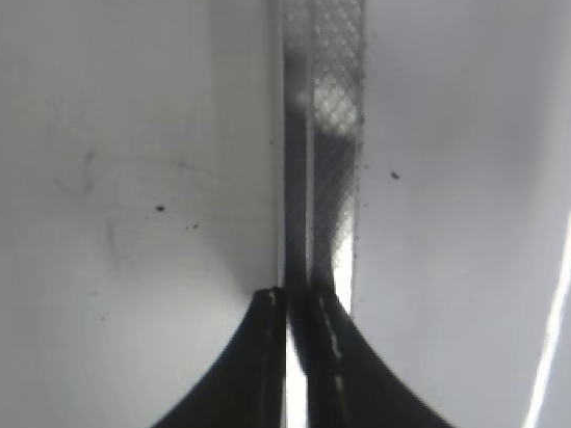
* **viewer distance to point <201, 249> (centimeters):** 12.5
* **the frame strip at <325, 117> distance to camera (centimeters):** 11.2
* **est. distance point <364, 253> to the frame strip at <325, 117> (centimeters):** 3.7
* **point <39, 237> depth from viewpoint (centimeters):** 11.7
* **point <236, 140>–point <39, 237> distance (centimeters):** 5.0
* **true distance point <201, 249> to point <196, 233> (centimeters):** 0.5
